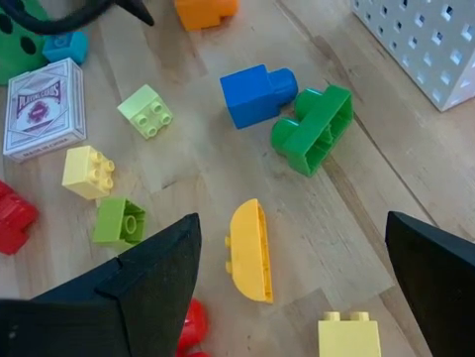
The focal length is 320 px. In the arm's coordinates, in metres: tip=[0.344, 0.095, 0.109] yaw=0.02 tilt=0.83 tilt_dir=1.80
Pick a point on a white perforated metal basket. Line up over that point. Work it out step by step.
White perforated metal basket: at (464, 44)
Where the gripper would land: (326, 279)
Gap right in the picture ≈ 0.098 m
Gap up in the picture ≈ 0.129 m
Picture right, in the arm's axes = (cos(yaw), sin(yaw)) = (cos(0.02), sin(0.02)) = (1.000, 0.020)
Picture up, in the arm's axes = (-sin(yaw), cos(yaw)) = (-0.020, 1.000)
Move = gap right × picture right + gap up × picture up = 0.098 × (1.000, 0.020) + 0.129 × (-0.020, 1.000) = (0.095, 0.131) m
New position = tip + move = (0.344, 0.095) + (0.095, 0.131) = (0.439, 0.226) m
Length of the move = √(0.095² + 0.131²) = 0.162 m
Already lined up (within 0.02 m)? 0.162 ≥ 0.02, so no
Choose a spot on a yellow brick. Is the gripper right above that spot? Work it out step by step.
Yellow brick: at (88, 169)
Where the gripper would land: (326, 279)
Gap right in the picture ≈ -0.172 m
Gap up in the picture ≈ 0.079 m
Picture right, in the arm's axes = (cos(yaw), sin(yaw)) = (cos(0.02), sin(0.02)) = (1.000, 0.020)
Picture up, in the arm's axes = (-sin(yaw), cos(yaw)) = (-0.020, 1.000)
Move = gap right × picture right + gap up × picture up = -0.172 × (1.000, 0.020) + 0.079 × (-0.020, 1.000) = (-0.174, 0.076) m
New position = tip + move = (0.344, 0.095) + (-0.174, 0.076) = (0.170, 0.171) m
Length of the move = √((-0.174)² + 0.076²) = 0.190 m
Lined up (within 0.02 m)? 0.190 ≥ 0.02, so no
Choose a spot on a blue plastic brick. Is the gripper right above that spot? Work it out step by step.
Blue plastic brick: at (259, 90)
Where the gripper would land: (326, 279)
Gap right in the picture ≈ -0.039 m
Gap up in the picture ≈ 0.137 m
Picture right, in the arm's axes = (cos(yaw), sin(yaw)) = (cos(0.02), sin(0.02)) = (1.000, 0.020)
Picture up, in the arm's axes = (-sin(yaw), cos(yaw)) = (-0.020, 1.000)
Move = gap right × picture right + gap up × picture up = -0.039 × (1.000, 0.020) + 0.137 × (-0.020, 1.000) = (-0.042, 0.136) m
New position = tip + move = (0.344, 0.095) + (-0.042, 0.136) = (0.302, 0.231) m
Length of the move = √((-0.042)² + 0.136²) = 0.142 m
Lined up (within 0.02 m)? 0.142 ≥ 0.02, so no
